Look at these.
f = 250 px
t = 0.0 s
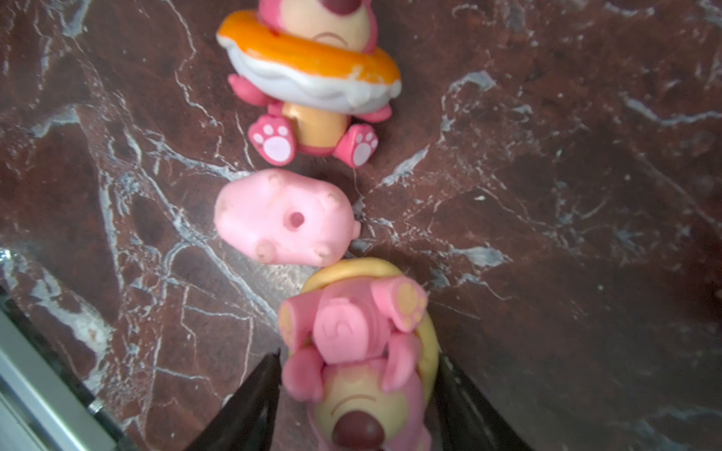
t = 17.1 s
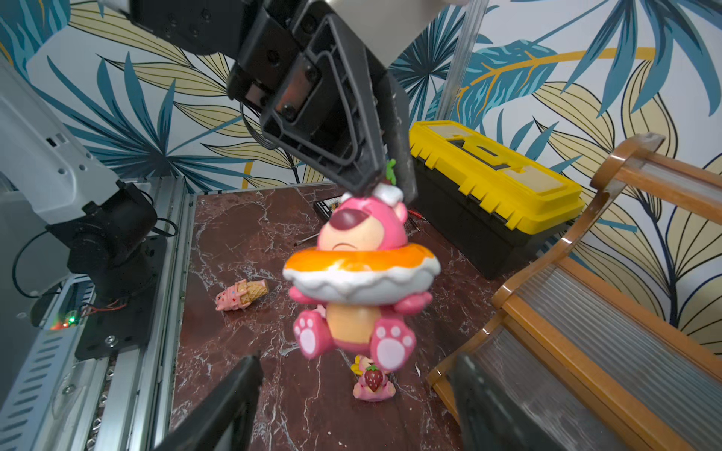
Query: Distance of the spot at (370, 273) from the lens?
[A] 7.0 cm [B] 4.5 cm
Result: A
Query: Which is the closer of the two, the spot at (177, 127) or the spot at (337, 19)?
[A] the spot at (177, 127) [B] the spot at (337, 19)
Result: B
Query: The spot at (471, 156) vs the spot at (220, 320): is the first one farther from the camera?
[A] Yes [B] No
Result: A
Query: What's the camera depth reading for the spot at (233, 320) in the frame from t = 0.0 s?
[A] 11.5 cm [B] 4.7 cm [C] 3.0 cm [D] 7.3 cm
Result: A
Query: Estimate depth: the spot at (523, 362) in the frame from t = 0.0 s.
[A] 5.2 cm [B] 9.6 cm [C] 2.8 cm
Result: B
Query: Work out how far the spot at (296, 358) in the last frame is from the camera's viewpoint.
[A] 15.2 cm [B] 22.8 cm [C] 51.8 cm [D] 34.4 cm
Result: D
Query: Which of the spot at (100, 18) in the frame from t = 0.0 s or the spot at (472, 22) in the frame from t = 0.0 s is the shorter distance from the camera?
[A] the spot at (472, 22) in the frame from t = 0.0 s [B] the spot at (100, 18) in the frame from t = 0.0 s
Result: A
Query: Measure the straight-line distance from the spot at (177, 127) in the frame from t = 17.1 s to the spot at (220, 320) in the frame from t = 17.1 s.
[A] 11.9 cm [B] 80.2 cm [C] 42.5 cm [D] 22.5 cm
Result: C
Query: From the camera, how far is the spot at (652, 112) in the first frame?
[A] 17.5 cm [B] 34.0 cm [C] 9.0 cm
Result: C
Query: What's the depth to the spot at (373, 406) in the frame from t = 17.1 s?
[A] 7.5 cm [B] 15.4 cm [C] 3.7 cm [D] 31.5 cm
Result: D
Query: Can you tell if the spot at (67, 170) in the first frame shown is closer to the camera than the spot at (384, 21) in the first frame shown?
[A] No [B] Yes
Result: A
